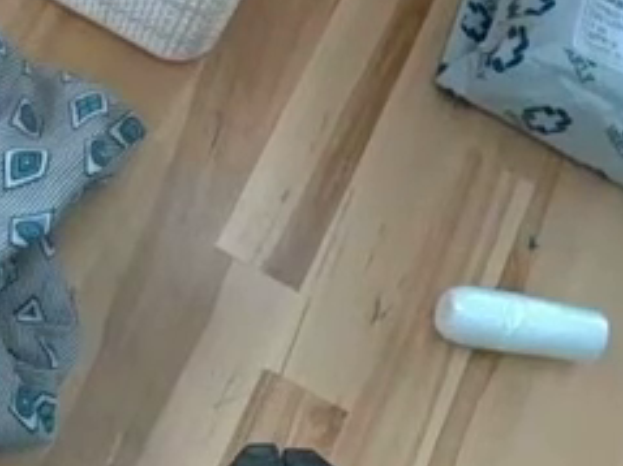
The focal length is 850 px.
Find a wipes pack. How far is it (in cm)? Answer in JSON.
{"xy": [598, 53], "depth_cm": 39.5}
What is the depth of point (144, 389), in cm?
36.5
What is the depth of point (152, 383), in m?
0.367
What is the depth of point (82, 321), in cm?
36.5
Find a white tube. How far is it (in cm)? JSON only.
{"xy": [493, 321], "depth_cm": 38.4}
